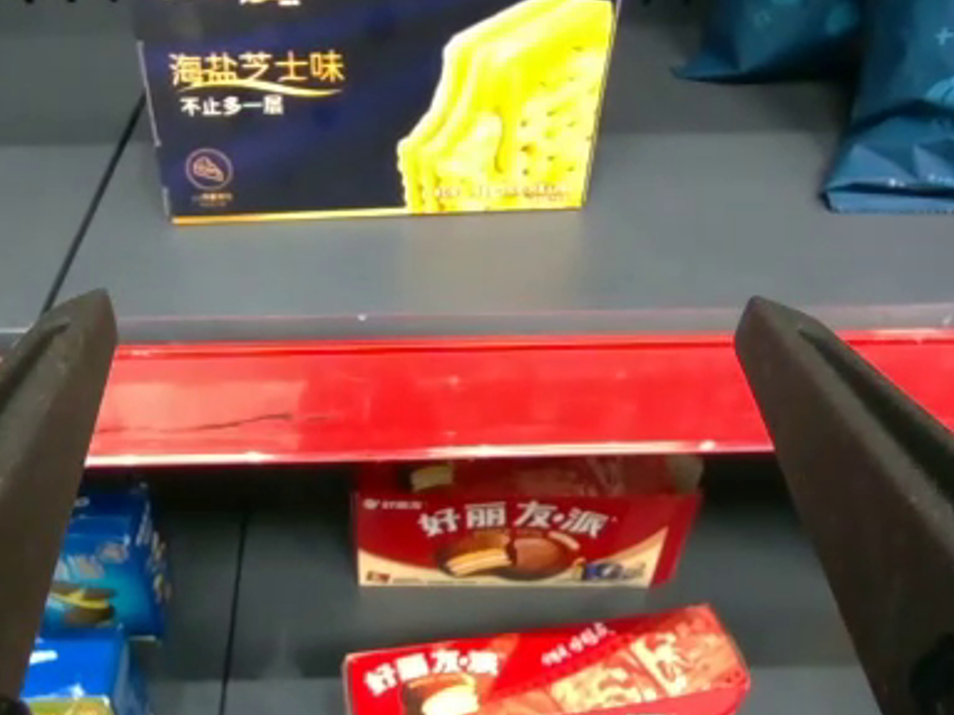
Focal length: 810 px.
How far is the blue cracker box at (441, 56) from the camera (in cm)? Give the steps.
Real size ~ 16.6 cm
Edge pixels: (144, 65), (610, 51)
Apparent size = sqrt((610 - 144)**2 + (65 - 51)**2) = 466 px
Distance = focal length * real size / apparent size = 810 * 16.6 / 466 = 28.9 cm
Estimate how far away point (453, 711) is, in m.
0.48
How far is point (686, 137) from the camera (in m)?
0.38
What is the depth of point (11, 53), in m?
0.47
